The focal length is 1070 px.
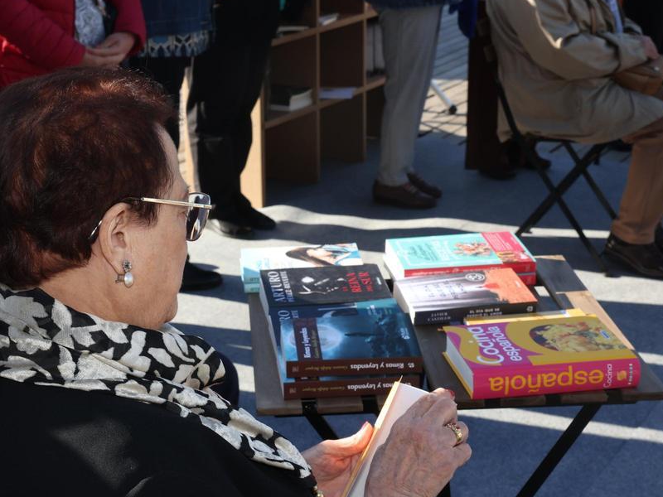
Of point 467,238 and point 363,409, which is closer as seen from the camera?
point 363,409

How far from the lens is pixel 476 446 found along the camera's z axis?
3.27m

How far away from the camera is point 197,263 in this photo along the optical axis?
15.0 ft

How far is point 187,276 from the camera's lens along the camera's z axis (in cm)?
430

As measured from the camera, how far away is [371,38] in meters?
6.04

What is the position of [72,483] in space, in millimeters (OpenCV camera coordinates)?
(-287, 261, 1170)

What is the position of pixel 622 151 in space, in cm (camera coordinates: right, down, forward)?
(164, -54, 612)

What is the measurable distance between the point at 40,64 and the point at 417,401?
6.84 feet

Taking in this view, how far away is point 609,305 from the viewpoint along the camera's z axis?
14.0 feet

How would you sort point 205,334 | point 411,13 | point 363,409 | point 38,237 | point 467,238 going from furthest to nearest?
point 411,13 → point 205,334 → point 467,238 → point 363,409 → point 38,237

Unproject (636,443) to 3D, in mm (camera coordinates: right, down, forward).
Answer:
(924, 592, 3292)

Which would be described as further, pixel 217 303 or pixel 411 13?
pixel 411 13

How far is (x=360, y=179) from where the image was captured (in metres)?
5.80

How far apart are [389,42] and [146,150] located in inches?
157

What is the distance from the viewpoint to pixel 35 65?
3.40m

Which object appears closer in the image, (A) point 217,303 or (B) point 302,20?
(A) point 217,303

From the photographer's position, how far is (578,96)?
4378 millimetres

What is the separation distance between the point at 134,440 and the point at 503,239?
168cm

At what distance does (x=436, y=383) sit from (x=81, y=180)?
1.02 m

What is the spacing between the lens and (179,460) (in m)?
1.21

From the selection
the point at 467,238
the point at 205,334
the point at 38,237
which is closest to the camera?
the point at 38,237

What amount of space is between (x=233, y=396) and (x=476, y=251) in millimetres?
1063

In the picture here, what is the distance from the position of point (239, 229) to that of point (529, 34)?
1.53 meters
